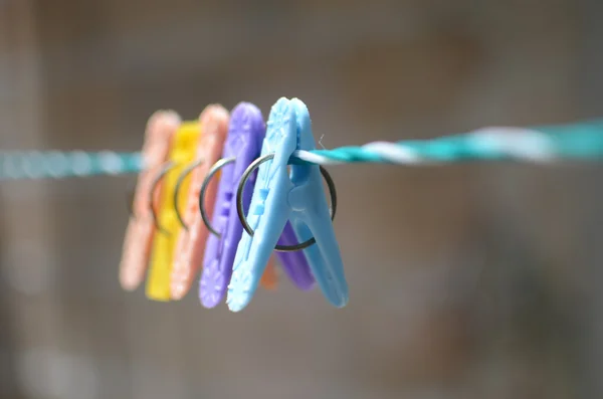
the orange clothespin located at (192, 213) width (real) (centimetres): 1.0
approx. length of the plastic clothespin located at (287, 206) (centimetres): 5.6
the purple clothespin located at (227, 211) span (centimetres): 5.8
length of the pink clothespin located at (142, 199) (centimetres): 6.1
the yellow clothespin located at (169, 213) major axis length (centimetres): 5.8
